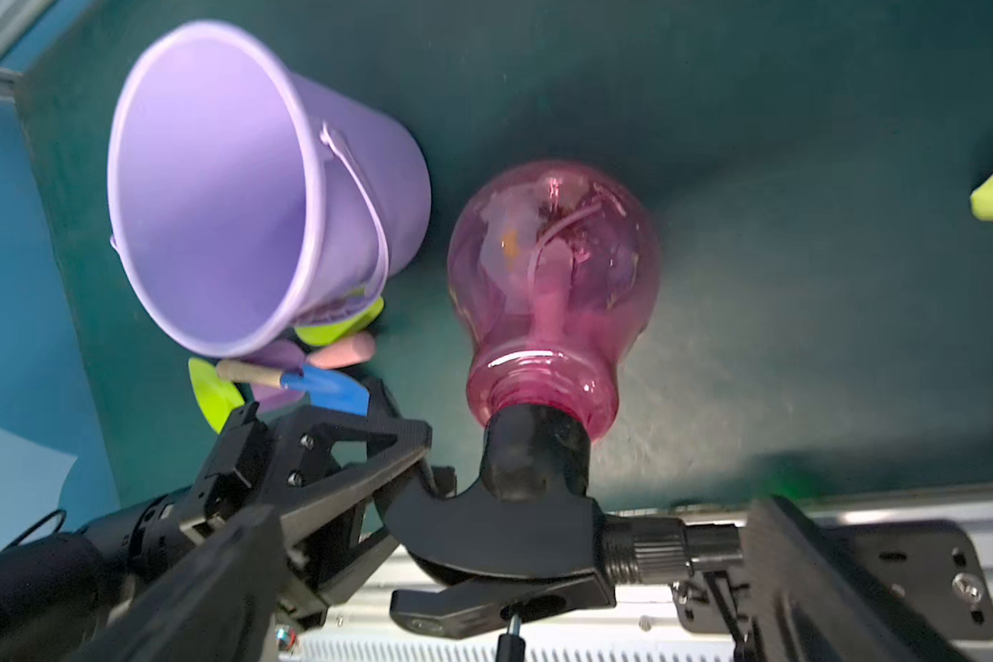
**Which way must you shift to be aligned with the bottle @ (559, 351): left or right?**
right

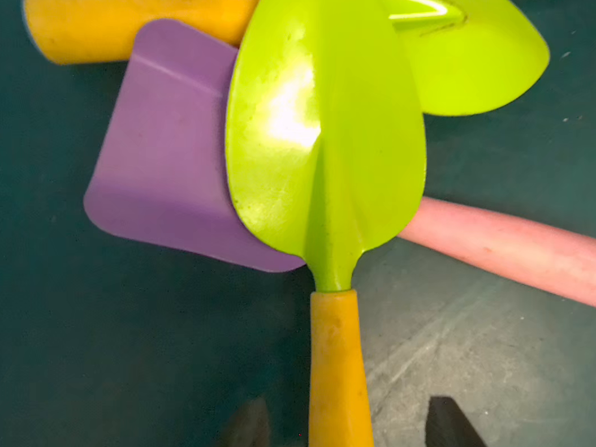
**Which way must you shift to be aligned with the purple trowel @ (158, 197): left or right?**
left

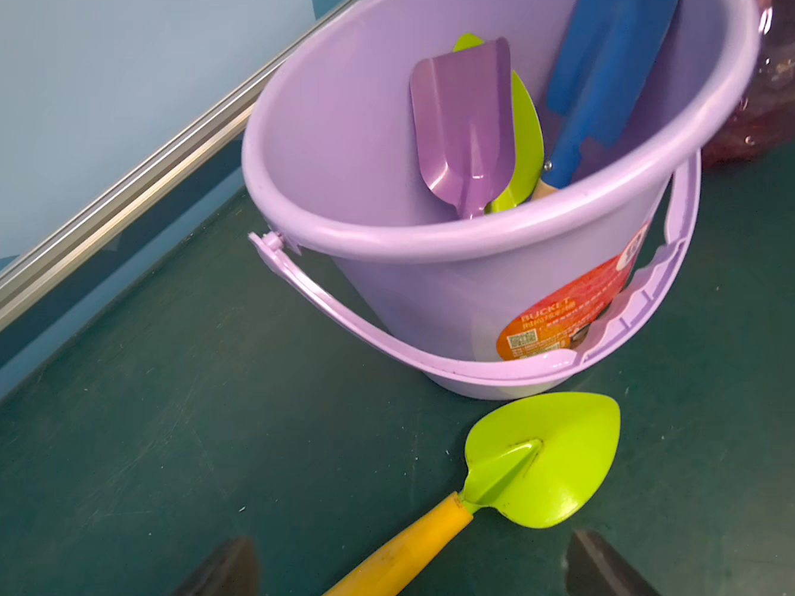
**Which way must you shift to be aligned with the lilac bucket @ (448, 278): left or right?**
right

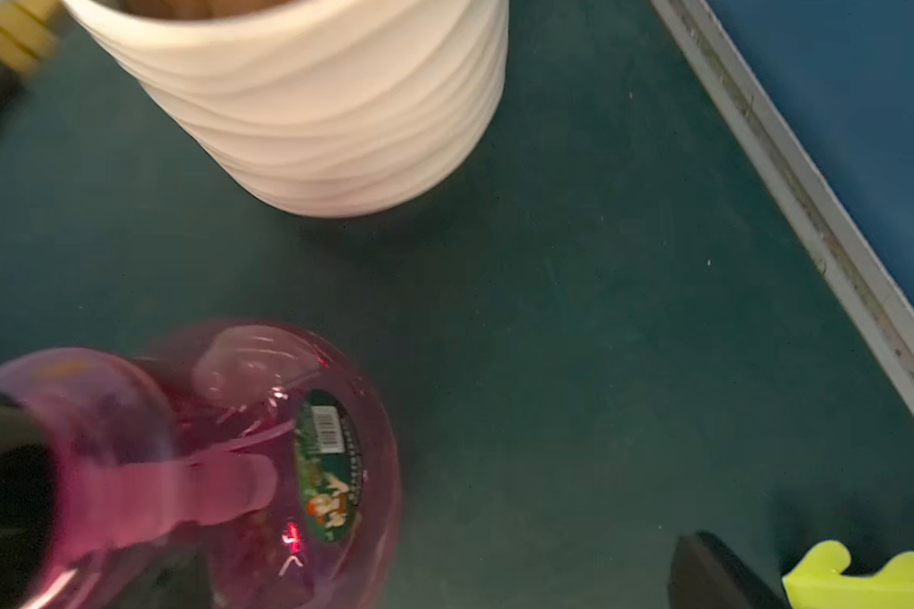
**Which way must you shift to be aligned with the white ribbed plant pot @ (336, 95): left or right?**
left

